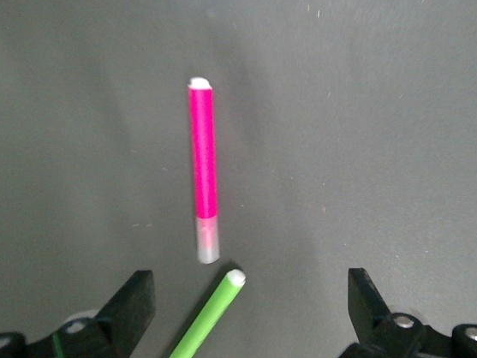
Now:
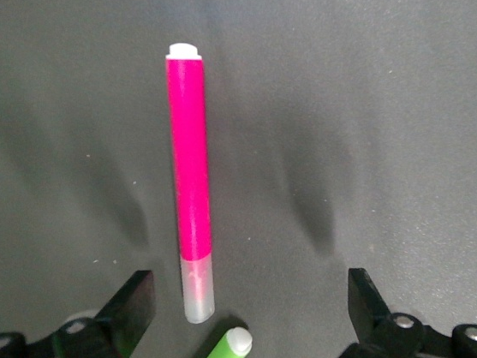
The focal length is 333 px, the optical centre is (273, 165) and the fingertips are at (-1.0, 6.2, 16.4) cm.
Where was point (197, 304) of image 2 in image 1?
[207, 250]
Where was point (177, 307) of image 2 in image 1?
[192, 252]
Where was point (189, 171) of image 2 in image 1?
[203, 159]
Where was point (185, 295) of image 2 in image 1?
[198, 244]
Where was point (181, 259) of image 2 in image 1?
[196, 218]
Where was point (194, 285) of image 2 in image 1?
[205, 236]
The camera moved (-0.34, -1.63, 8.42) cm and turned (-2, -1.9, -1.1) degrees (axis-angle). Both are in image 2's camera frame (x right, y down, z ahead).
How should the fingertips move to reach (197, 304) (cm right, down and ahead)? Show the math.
Same point in image 1: (207, 250)
Lens distortion: small
With the camera's turn undone = (207, 250) rotated by (2, 1.9, 1.1) degrees = (217, 236)
Shift in y = 236 - 304 = -68 px
Pixels from centre = 236 - 165 = 71 px
Depth = (focal length * move down - pixels from centre * move ahead) / shift = (333 * (-1.63) - 71 * 8.42) / (-68) = (-542.79 - 597.82) / (-68) = -1140.61 / (-68) = 16.8 cm
Right of the camera = (x - centre x) * depth / focal length = (197 - 273) * 16.8 / 333 = -3.8 cm
Down from the camera = (y - centre y) * depth / focal length = (304 - 165) * 16.8 / 333 = 7.0 cm
From the fingertips = (right, down, depth) - fingertips = (-3.8, 7.0, 16.8) - (-1.0, 6.2, 16.4) = (-2.8, 0.8, 0.4) cm
Is that point where the fingertips would close? maybe
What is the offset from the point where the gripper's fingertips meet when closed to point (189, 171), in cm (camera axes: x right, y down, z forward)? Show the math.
Same point in image 1: (203, 159)
Lens distortion: small
With the camera's turn undone = (203, 159) rotated by (2, 1.9, 1.1) degrees = (215, 146)
Shift in x = 215 - 189 = 26 px
Pixels from centre = 215 - 273 = -58 px
Depth = (focal length * move right - pixels from centre * move ahead) / shift = (333 * (-0.34) - (-58) * 8.42) / 26 = (-113.22 - (-488.36)) / 26 = 375.14 / 26 = 14.4 cm
Right of the camera = (x - centre x) * depth / focal length = (189 - 273) * 14.4 / 333 = -3.6 cm
Down from the camera = (y - centre y) * depth / focal length = (171 - 165) * 14.4 / 333 = 0.3 cm
From the fingertips = (right, down, depth) - fingertips = (-3.6, 0.3, 14.4) - (-1.0, 6.2, 16.4) = (-2.6, -5.9, -2.0) cm
Is that point where the fingertips would close? no
